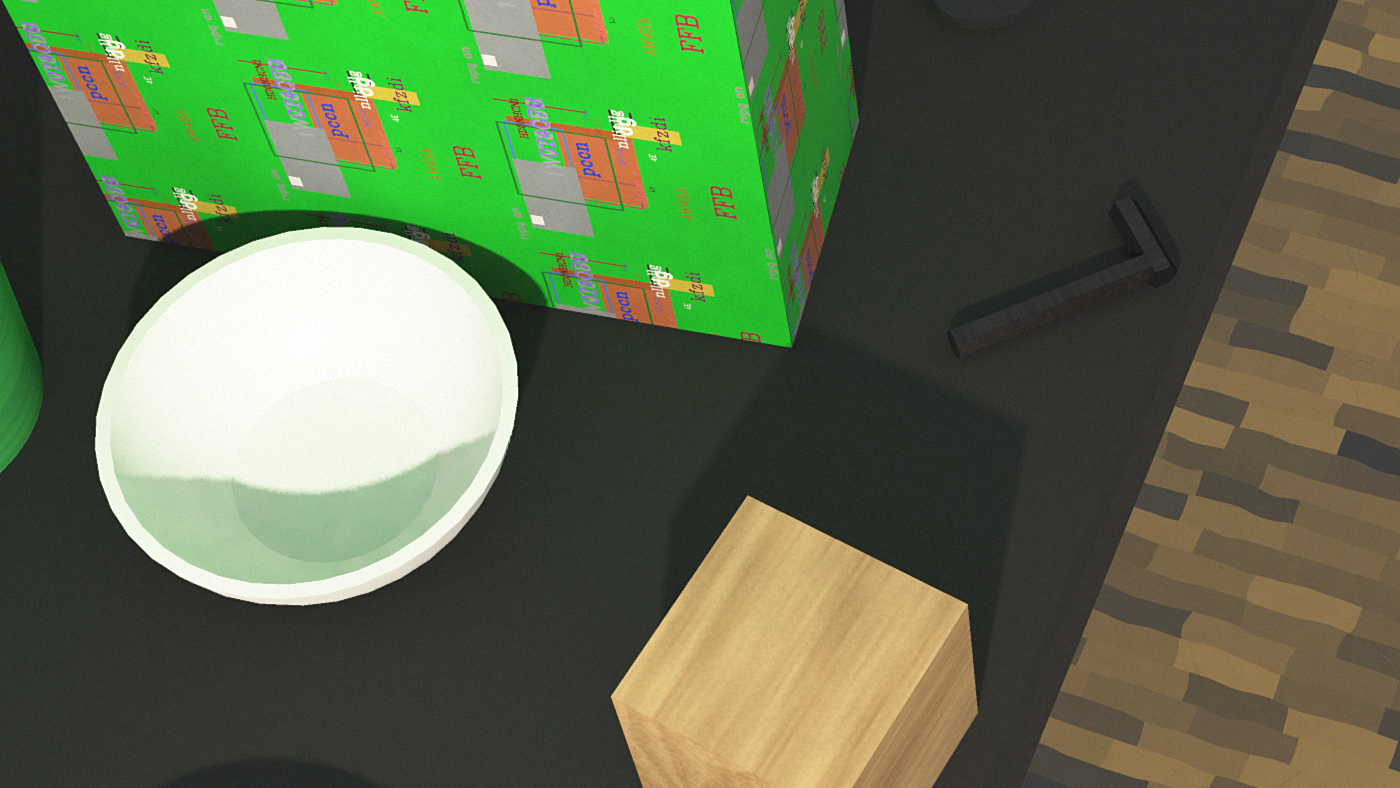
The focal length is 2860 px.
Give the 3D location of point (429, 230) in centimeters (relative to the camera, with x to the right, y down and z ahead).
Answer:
(-5.6, -3.4, 59.0)

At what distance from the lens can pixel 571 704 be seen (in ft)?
1.828

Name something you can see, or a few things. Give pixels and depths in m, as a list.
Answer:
- bowl (308, 416): 0.594 m

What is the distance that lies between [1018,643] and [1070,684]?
2.583 ft

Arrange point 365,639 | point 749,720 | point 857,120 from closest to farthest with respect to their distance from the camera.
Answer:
point 749,720 → point 365,639 → point 857,120

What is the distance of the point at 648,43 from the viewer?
0.512 meters

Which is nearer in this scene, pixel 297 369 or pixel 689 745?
pixel 689 745

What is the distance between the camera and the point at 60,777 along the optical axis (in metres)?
0.562

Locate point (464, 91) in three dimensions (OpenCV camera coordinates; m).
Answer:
(-0.045, -0.057, 0.542)

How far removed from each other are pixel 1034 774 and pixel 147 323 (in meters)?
0.796

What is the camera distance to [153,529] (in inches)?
22.09

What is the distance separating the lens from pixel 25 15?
1.838 ft

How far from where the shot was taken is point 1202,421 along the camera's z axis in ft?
4.558

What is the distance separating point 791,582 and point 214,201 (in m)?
0.167

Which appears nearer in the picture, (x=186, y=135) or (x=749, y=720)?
(x=749, y=720)

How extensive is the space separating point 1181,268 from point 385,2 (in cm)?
17.7

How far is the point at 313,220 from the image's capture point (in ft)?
1.967

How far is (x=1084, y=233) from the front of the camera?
598mm
